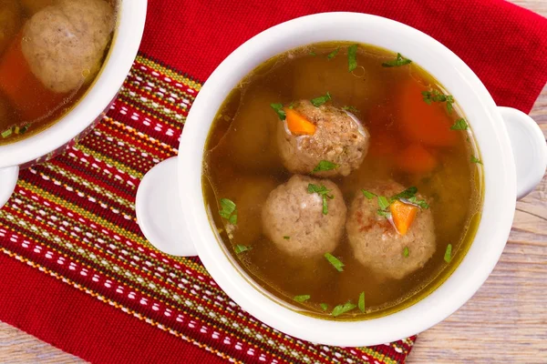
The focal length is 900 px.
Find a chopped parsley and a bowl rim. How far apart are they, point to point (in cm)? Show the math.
Chopped parsley: pixel (438, 98), depth ≈ 36.8 cm
Bowl rim: pixel (476, 119), depth ≈ 35.7 cm
Difference in the image plane ≈ 1.6 cm
Depth difference = 36.8 − 35.7 = 1.1 cm
Straight-line distance = √(difference in the image plane² + depth difference²) = √(1.6² + 1.1²) = 1.9 cm
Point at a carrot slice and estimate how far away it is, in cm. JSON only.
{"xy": [424, 118], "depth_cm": 37.3}
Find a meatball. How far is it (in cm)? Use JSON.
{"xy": [387, 237], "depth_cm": 36.1}
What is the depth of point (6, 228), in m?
0.412
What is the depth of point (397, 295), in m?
0.373
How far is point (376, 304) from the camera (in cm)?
37.3
